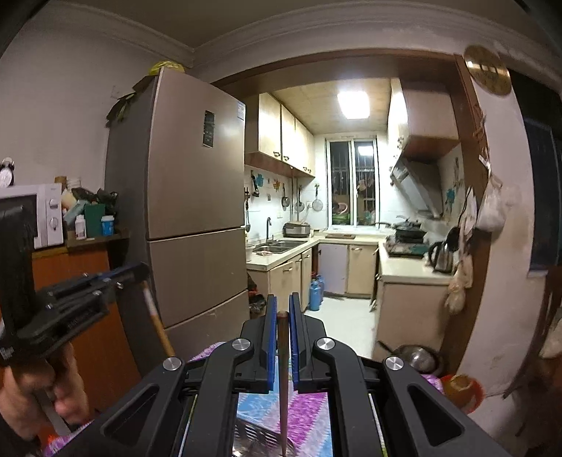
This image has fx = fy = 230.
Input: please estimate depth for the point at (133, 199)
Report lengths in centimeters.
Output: 74.7 cm
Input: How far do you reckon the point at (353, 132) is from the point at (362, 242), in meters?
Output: 1.649 m
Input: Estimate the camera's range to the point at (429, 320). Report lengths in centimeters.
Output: 114.7 cm
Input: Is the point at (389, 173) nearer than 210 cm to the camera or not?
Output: no
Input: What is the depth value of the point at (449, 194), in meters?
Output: 1.375 m
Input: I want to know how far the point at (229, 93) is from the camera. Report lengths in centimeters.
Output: 142.9 cm
